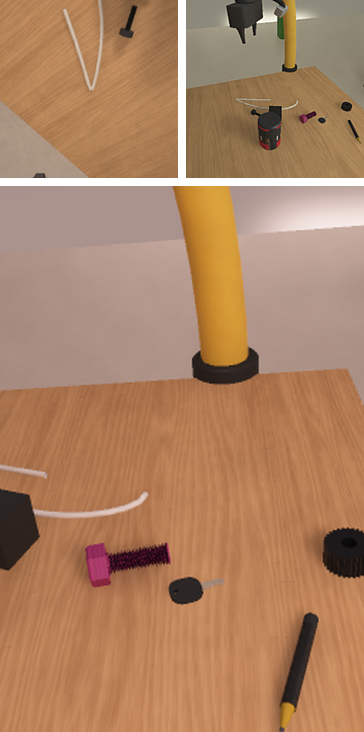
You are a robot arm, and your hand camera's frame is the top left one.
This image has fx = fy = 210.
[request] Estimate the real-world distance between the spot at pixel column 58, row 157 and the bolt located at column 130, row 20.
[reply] Approximately 1.507 m.
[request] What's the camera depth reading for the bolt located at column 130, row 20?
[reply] Estimated at 0.352 m.
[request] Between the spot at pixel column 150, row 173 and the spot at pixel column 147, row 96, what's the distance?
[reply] Best guess: 0.233 m.
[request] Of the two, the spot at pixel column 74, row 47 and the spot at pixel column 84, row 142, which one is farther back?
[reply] The spot at pixel column 84, row 142 is the farther one.
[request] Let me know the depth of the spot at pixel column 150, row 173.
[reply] About 0.542 m.
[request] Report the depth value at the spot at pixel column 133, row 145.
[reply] Its depth is about 0.498 m.
